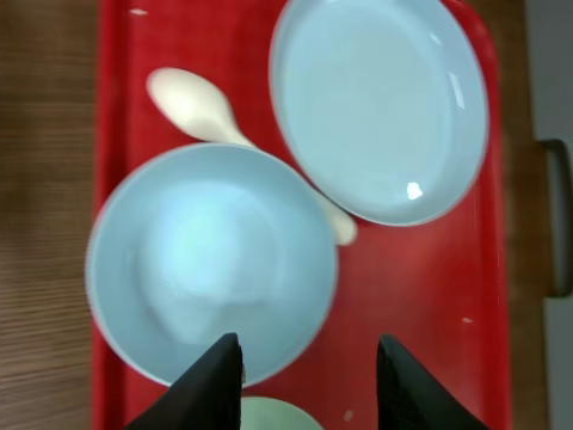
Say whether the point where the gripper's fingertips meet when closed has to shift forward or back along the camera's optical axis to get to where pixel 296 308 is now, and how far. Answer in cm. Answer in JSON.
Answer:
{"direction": "forward", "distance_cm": 12.5}

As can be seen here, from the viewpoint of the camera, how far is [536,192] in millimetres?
351

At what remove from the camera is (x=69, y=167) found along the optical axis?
0.696 ft

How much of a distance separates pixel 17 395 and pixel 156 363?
2.89 inches

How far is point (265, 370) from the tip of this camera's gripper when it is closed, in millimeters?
111

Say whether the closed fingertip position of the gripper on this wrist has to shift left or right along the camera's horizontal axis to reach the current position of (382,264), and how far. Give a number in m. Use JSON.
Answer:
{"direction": "right", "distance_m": 0.065}

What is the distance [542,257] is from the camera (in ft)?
1.149

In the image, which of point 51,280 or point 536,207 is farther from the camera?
point 536,207

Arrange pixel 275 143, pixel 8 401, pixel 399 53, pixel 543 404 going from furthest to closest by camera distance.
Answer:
pixel 543 404 > pixel 399 53 > pixel 275 143 > pixel 8 401

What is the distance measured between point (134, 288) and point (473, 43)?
326 millimetres

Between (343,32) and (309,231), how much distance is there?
153 millimetres

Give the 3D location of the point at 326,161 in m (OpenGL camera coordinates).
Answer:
(0.028, 0.036, -0.265)

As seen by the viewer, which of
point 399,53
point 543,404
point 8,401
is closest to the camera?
point 8,401

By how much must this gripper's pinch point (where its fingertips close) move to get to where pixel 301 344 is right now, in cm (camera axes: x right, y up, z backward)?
(0.2, -3.3, -10.5)

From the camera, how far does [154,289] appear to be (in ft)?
0.721

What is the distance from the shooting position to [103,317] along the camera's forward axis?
172 mm

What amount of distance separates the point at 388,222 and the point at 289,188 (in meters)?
0.087

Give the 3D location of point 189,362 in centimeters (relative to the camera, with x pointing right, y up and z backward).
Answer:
(-5.0, -7.6, -20.2)

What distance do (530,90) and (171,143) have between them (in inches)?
13.30

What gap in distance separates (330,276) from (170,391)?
0.494 feet

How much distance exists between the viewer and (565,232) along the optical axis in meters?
0.343

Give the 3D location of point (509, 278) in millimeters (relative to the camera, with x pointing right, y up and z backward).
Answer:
(199, -57, -331)

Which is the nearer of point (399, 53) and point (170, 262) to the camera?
point (170, 262)

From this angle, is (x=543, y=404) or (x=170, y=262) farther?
(x=543, y=404)

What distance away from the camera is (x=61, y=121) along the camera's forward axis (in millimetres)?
212

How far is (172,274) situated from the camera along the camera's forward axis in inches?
8.80

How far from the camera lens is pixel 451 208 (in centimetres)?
30.7
